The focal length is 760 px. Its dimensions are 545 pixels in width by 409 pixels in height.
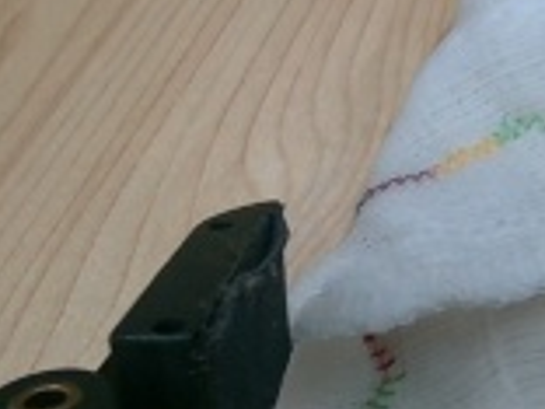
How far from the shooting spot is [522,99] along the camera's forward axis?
0.127m

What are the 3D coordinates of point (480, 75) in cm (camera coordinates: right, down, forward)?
(3.6, -2.3, 13.0)

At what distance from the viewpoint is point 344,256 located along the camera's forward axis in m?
0.104

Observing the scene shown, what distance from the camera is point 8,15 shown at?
195 mm

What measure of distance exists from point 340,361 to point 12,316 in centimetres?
6.4

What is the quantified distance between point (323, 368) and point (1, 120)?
9.3 centimetres

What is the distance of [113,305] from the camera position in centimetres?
14.7

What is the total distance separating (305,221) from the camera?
0.478ft

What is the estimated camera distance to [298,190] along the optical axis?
150 mm

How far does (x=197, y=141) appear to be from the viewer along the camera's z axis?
0.532ft

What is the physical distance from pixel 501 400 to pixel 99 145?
0.320 ft

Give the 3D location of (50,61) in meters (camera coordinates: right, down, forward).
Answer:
(-0.047, -0.031, 0.184)

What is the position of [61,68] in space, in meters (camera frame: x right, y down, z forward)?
(-0.045, -0.029, 0.182)

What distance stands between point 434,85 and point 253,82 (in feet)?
0.161

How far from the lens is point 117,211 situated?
0.517 feet

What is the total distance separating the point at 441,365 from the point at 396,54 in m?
0.071

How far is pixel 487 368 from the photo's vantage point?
0.120 metres

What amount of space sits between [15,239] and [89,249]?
16mm
